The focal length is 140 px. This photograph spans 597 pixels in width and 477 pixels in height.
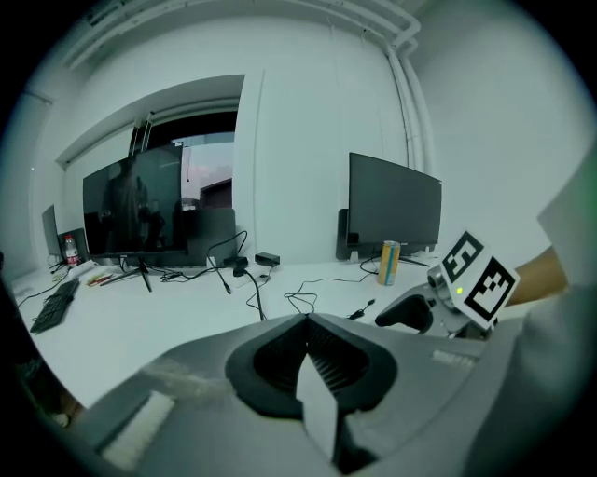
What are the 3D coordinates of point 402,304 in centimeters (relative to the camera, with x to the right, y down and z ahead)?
(16.5, 10.3, 19.0)

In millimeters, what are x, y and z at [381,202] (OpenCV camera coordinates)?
(325, -156, 514)

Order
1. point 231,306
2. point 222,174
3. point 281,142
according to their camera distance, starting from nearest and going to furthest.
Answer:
point 231,306 < point 281,142 < point 222,174

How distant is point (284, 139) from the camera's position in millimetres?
584

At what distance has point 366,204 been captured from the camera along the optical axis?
1.652 feet

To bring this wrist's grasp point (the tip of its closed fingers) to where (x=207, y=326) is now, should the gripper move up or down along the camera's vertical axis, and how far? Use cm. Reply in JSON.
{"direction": "down", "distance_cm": 12.8}

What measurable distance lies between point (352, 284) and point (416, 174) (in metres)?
0.598

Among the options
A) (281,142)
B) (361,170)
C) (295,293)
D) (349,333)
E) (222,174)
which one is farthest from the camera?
(222,174)

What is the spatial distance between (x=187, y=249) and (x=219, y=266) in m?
0.168

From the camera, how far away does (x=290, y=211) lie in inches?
25.72

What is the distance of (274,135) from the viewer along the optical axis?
57.1cm

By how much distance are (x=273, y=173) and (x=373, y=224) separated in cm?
48.8

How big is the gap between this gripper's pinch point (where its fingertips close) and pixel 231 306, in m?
0.298

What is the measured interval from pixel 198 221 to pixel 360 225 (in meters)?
0.635

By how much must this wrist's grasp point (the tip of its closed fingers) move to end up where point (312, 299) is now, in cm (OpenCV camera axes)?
(2.1, 10.7, 25.6)

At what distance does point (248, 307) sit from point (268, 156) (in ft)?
2.030

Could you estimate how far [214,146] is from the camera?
2.329 feet

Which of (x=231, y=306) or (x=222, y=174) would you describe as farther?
(x=222, y=174)

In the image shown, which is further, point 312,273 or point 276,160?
point 276,160

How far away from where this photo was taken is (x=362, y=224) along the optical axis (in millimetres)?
516

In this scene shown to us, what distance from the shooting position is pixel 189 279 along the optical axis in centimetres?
42.4

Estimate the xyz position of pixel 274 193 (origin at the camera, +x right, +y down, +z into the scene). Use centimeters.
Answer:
(-12.3, -22.1, 62.3)

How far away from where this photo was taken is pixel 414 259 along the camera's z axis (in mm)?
661

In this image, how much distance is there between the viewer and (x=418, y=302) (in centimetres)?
17.0

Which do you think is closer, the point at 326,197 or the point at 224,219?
the point at 224,219

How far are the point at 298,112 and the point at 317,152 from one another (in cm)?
24.3

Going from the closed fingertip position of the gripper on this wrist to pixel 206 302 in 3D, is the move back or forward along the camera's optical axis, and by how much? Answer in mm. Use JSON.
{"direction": "forward", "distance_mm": 210}
